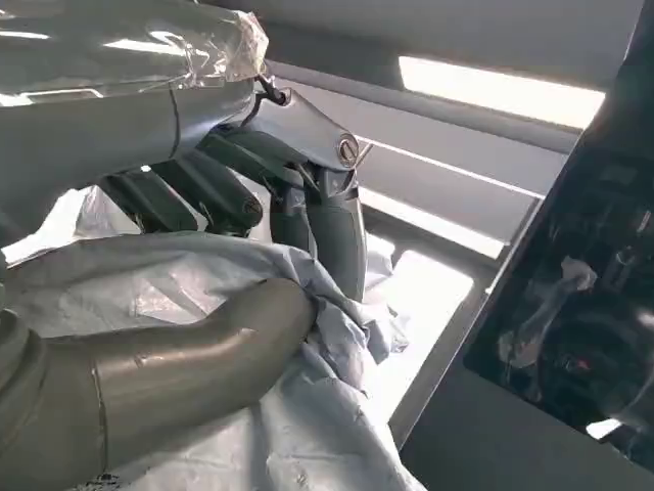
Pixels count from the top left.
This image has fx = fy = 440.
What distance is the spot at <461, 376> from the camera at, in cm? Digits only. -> 34.0
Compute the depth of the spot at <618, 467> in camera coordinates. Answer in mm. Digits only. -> 269
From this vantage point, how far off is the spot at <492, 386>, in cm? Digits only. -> 32.7
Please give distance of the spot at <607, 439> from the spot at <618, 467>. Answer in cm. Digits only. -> 1.7
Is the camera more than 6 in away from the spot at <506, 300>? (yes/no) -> Yes
